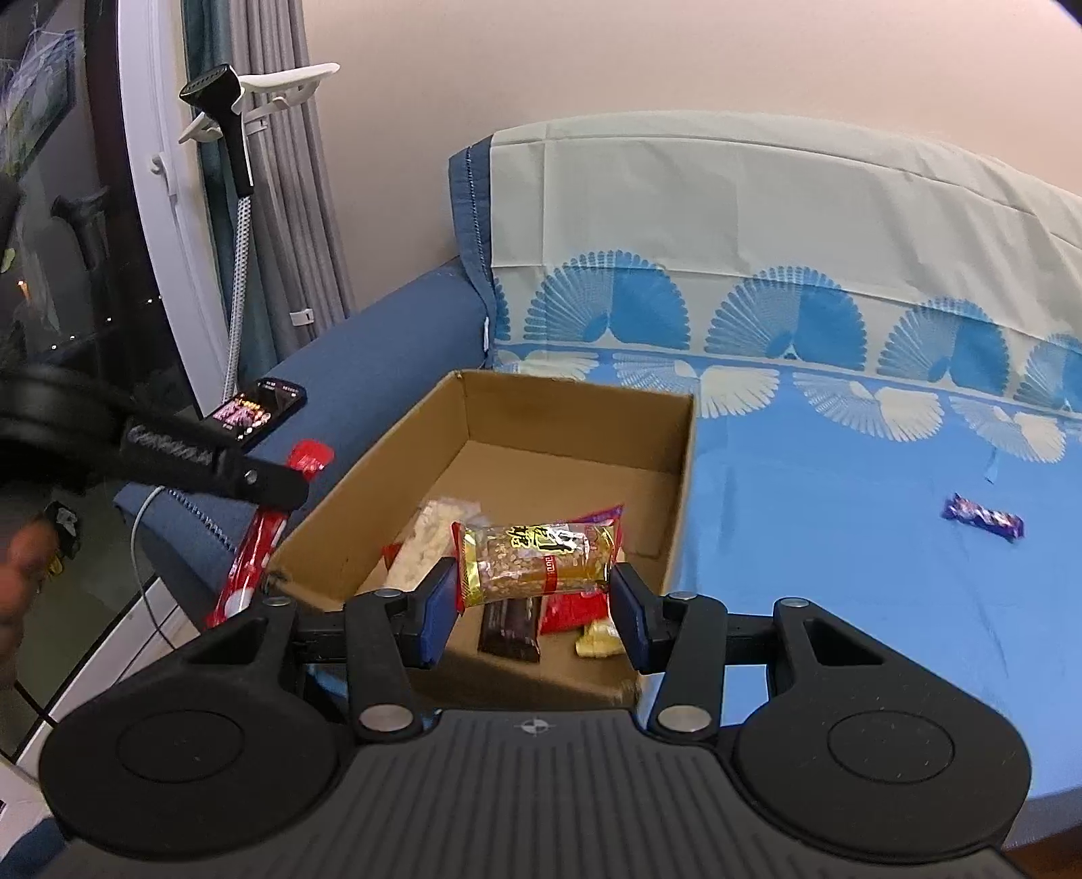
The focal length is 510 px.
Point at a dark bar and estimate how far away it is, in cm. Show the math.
Position in the image: (510, 625)
Endpoints: (480, 629), (538, 630)
Span in the image = √((538 - 480)² + (630 - 629)²) = 58 px
Physical span ≈ 4.6 cm
Depth = focal length · physical span / span in the image = 510 · 4.6 / 58 = 40.4 cm
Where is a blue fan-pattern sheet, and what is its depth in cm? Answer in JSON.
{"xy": [846, 542], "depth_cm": 46.8}
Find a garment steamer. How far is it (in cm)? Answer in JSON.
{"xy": [235, 128], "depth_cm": 62.2}
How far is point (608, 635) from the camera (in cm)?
36.3
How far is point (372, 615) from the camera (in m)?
0.087
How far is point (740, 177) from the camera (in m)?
0.642
